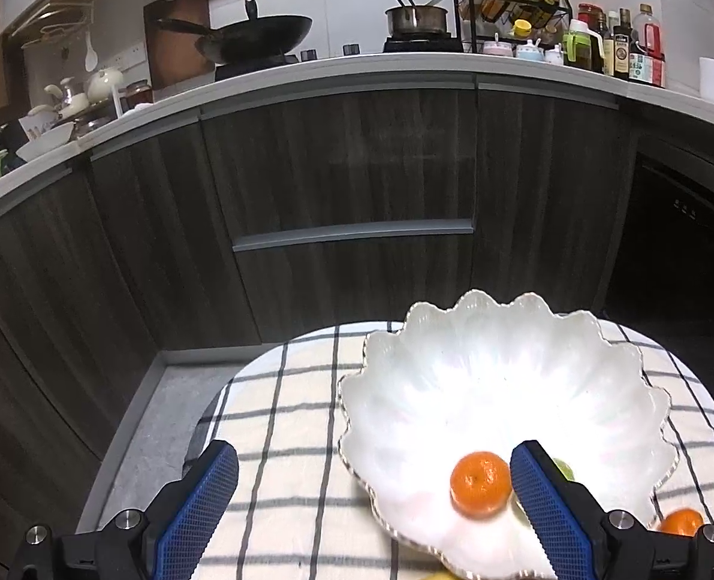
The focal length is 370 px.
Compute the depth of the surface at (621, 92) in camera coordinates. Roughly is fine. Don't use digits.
five hundred eighty-seven millimetres
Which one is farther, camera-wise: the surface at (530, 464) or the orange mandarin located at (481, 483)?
the orange mandarin located at (481, 483)
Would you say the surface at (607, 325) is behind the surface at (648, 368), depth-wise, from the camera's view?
yes
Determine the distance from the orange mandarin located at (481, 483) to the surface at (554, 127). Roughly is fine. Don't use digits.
seven hundred sixty-seven millimetres
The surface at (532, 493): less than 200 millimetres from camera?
yes
